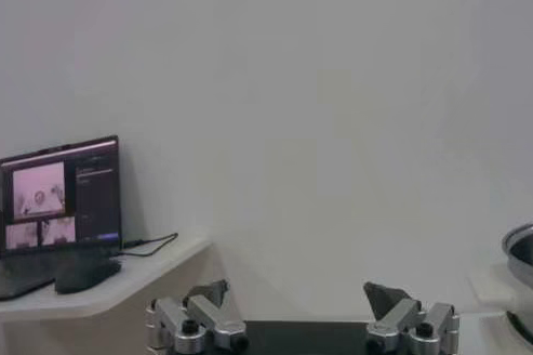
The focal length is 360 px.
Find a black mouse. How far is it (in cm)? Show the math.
Position in the image: (79, 277)
Edge pixels: (55, 285), (119, 263)
Apparent size = sqrt((119 - 55)^2 + (285 - 263)^2) = 68 px
Actual size: about 9.9 cm
Depth = focal length * actual size / apparent size = 360 * 9.9 / 68 = 52.4 cm
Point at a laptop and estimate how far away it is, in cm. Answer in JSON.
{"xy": [60, 207], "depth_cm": 82.4}
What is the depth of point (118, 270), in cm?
58.7
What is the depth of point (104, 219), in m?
0.787
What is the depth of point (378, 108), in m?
0.678
